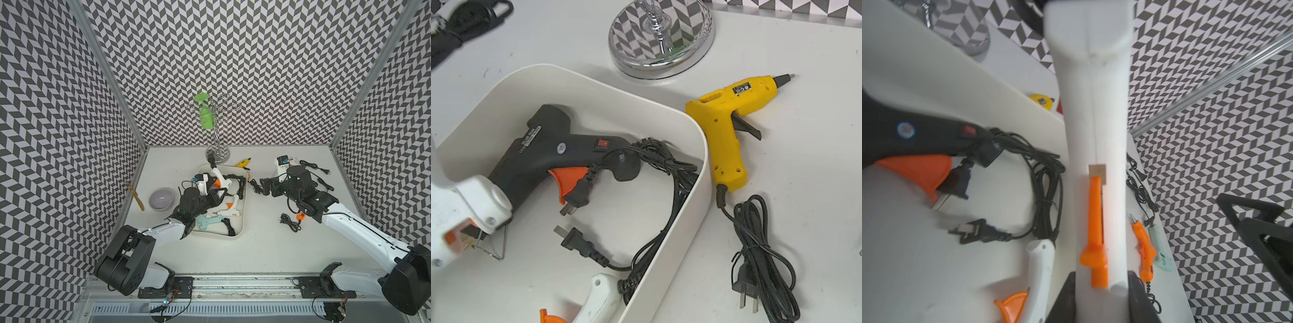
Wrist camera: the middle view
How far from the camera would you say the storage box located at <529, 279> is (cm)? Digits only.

36

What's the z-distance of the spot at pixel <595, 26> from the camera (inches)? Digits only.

22

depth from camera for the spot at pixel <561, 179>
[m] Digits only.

0.39

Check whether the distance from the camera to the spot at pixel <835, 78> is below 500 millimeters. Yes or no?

Yes.

